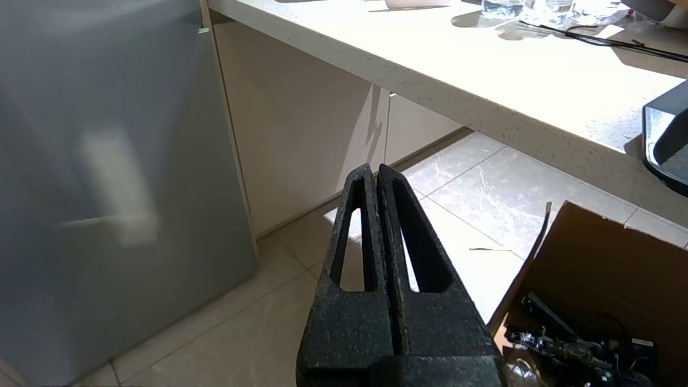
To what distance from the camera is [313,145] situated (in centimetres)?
120.5

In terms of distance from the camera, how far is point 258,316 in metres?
1.13

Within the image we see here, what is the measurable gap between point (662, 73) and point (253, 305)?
1085mm

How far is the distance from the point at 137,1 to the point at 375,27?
0.42 meters

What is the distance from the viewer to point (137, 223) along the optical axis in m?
0.86

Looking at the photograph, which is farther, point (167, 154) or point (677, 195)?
point (167, 154)

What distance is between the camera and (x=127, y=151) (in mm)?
765

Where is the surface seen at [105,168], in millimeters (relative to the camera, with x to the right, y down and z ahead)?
(-476, -50, 757)

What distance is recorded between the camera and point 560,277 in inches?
39.94

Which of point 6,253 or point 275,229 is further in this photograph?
point 275,229

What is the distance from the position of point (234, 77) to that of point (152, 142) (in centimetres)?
24.9

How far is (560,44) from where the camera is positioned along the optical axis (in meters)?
0.52

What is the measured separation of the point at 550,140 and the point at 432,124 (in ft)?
4.16

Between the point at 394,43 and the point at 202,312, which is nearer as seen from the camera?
the point at 394,43

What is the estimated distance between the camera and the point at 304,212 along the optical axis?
1.36 metres

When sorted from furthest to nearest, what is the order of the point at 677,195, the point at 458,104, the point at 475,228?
the point at 475,228 > the point at 458,104 > the point at 677,195

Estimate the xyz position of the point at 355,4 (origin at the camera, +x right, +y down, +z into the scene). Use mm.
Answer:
(21, -337, 673)

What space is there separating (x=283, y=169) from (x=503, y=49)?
0.80 metres

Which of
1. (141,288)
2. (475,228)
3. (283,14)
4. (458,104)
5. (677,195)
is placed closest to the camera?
(677,195)

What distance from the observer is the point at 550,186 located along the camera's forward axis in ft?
5.24

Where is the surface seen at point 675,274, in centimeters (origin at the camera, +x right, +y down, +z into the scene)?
(75.0, 18.4, 85.6)

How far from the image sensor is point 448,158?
1.76 m

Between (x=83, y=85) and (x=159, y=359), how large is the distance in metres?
0.75
